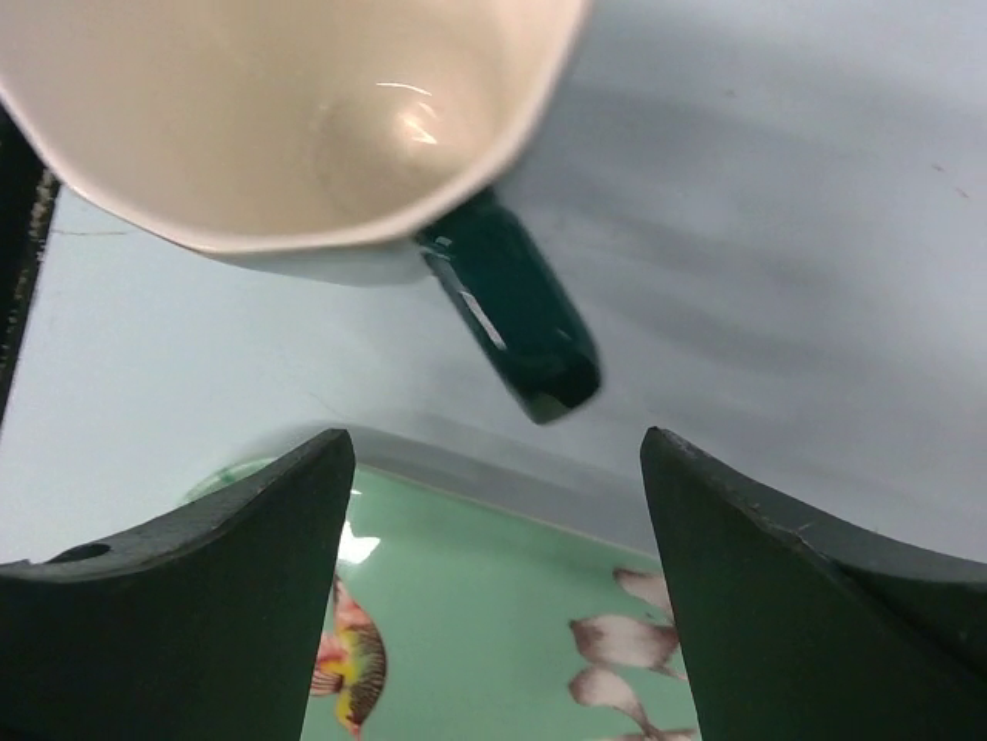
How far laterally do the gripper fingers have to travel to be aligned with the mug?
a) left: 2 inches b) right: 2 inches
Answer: a)
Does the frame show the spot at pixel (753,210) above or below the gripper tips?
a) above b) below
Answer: a)
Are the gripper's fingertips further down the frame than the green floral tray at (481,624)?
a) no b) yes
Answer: a)
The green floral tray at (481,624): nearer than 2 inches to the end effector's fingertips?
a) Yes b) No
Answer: b)
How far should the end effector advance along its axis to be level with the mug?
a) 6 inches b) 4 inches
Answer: b)
